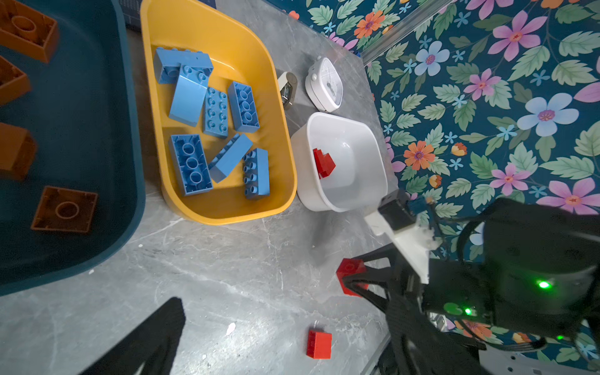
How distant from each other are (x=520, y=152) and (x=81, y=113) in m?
0.842

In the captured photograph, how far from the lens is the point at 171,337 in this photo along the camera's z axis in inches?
3.30

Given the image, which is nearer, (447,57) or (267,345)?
(267,345)

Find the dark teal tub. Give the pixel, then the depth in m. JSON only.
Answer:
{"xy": [97, 146], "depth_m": 0.206}

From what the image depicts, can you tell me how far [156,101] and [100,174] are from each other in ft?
0.287

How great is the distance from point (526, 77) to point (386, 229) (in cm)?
61.8

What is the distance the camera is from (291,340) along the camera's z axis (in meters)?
0.299

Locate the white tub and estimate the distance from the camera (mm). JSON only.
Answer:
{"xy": [356, 129], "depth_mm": 467}

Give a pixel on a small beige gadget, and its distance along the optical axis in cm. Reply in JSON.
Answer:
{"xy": [287, 87], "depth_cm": 39.3}

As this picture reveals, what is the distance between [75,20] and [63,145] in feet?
0.400

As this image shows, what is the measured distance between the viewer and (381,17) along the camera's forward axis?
60.6cm

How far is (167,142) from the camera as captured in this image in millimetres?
249

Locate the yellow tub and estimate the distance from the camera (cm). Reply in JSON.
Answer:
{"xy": [195, 26], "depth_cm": 26.4}

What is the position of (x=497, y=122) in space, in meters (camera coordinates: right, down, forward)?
(0.538, -0.160, 0.547)

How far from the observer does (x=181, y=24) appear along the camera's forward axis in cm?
25.5

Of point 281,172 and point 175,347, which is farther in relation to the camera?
point 281,172

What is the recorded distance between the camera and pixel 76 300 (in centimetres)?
17.7

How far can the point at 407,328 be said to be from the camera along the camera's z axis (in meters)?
0.079

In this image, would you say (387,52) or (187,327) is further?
(387,52)

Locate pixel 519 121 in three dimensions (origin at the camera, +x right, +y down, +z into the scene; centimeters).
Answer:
(56.7, -15.5, 51.9)

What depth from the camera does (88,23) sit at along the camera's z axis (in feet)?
0.689
